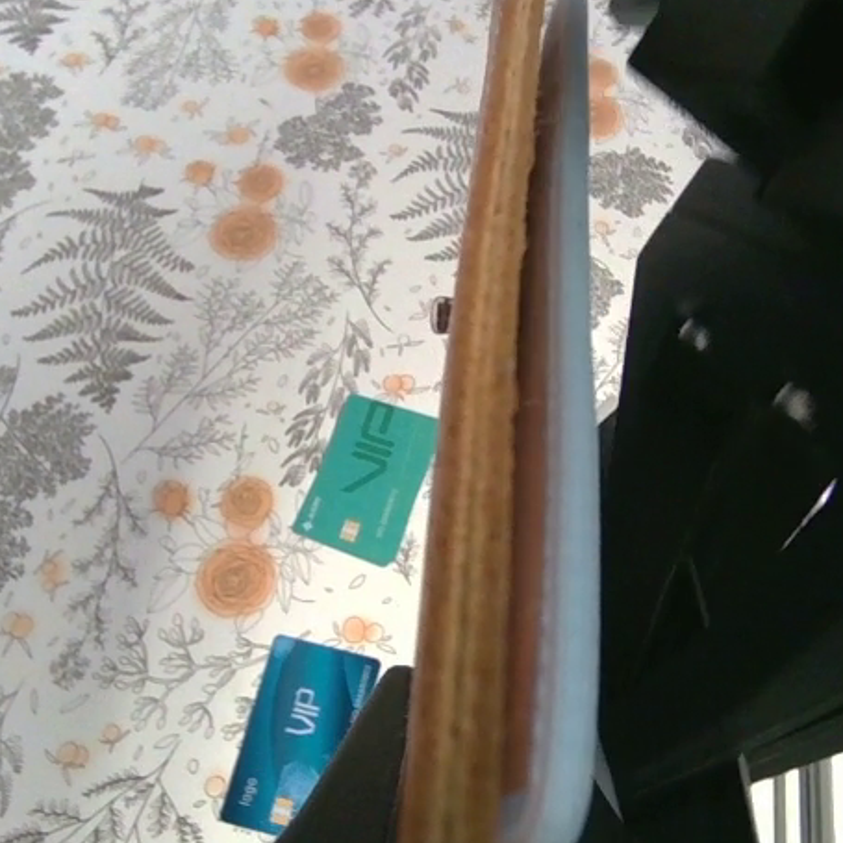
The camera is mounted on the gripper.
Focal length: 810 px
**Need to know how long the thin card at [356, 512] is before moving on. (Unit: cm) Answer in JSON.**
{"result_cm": 8.5}

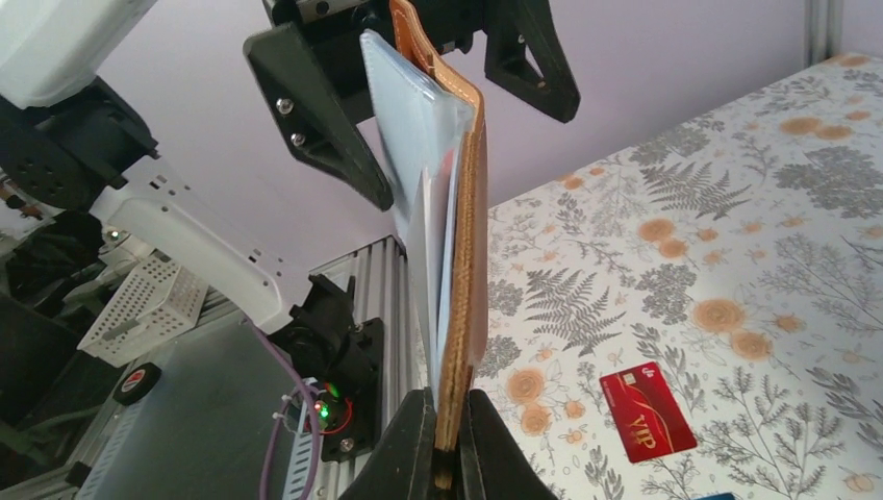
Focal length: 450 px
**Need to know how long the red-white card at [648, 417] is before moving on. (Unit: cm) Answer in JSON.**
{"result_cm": 7.9}

